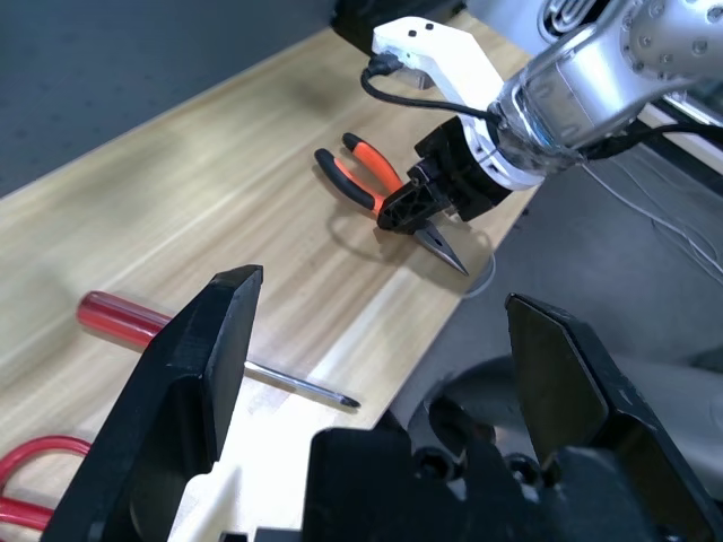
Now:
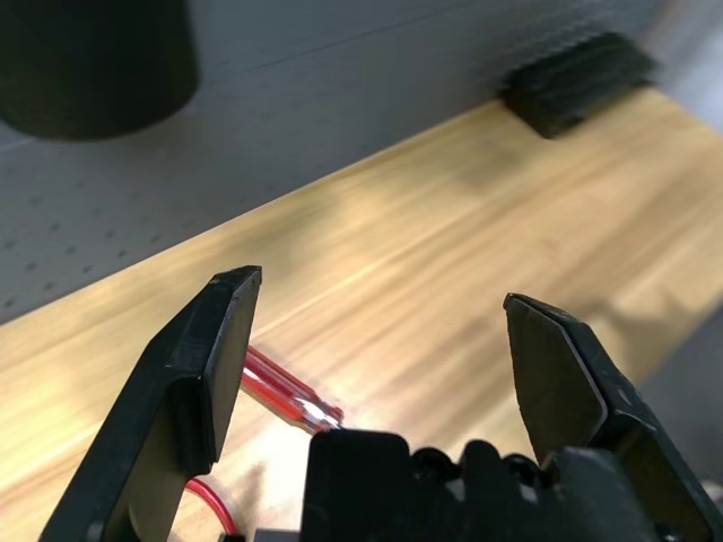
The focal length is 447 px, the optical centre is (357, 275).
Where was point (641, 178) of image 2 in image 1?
hidden
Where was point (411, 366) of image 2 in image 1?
[284, 283]
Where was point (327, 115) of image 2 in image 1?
[147, 39]
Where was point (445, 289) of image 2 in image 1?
[306, 208]
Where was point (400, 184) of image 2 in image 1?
[245, 115]
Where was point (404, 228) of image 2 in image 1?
[256, 157]
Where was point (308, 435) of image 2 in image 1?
hidden
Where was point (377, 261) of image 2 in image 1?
[233, 191]
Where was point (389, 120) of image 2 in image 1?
[220, 47]
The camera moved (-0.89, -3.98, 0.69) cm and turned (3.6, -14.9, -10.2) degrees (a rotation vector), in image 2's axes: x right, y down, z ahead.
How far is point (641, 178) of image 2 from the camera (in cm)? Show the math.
Match in image 1: hidden, so can't triangulate
Depth by eye ~ 43.5 cm
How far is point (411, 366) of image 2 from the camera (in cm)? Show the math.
Match in image 1: (284, 283)
Lens distortion: small
With the camera's turn undone = (284, 283) rotated by (-3.6, 14.9, 10.2) degrees = (398, 308)
Disparity in y = 308 - 366 = -58 px
Pixels from centre = 308 - 275 = 33 px
Depth = (focal length * move down - pixels from centre * move ahead) / disparity = (447 * (-3.98) - 33 * 0.69) / (-58) = (-1779.06 - 22.77) / (-58) = -1801.83 / (-58) = 31.1 cm
